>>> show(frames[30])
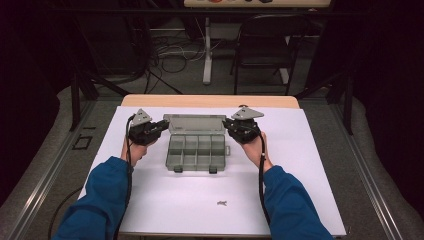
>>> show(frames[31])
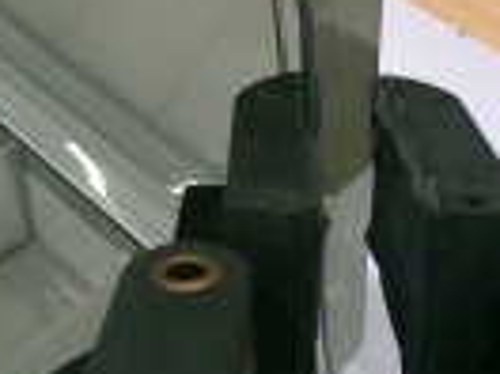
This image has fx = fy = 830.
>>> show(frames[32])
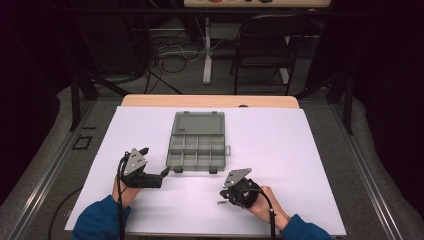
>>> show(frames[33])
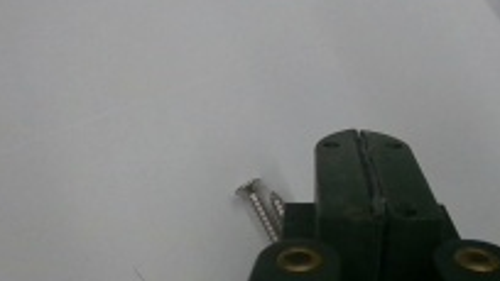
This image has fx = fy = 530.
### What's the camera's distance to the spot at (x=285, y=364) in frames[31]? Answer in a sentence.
The estimated depth of the spot at (x=285, y=364) in frames[31] from the camera is 7.9 centimetres.

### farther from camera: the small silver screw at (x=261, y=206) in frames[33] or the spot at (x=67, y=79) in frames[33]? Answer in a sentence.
As for the small silver screw at (x=261, y=206) in frames[33] and the spot at (x=67, y=79) in frames[33], the farther away is the spot at (x=67, y=79) in frames[33].

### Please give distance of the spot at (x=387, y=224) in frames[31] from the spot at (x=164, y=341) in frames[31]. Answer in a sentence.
The spot at (x=164, y=341) in frames[31] lies at a distance from the spot at (x=387, y=224) in frames[31] of about 3.9 centimetres.

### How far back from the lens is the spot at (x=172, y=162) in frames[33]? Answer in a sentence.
The scene depth at the spot at (x=172, y=162) in frames[33] is 14.1 centimetres.

